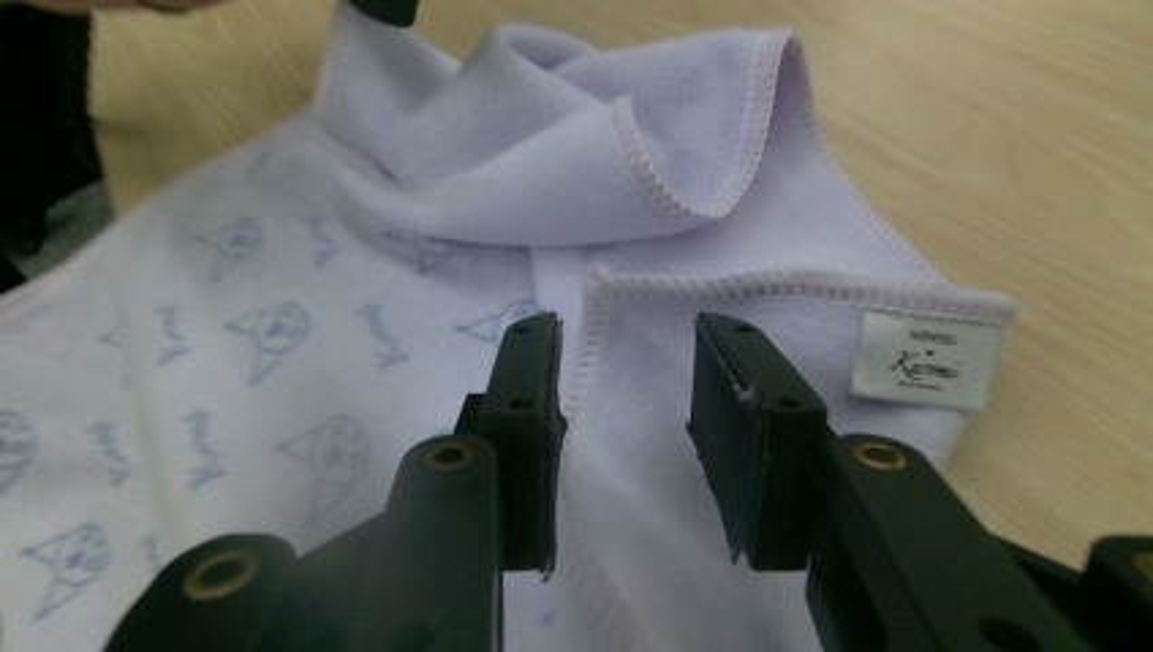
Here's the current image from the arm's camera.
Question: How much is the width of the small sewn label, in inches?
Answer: ~0.7 inches

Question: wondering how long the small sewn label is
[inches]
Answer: ~1.1 inches

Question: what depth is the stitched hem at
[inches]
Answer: ~6.1 inches

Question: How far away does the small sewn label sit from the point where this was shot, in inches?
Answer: ~4.8 inches

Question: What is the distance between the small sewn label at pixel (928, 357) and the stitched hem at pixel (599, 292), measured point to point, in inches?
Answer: ~3.0 inches

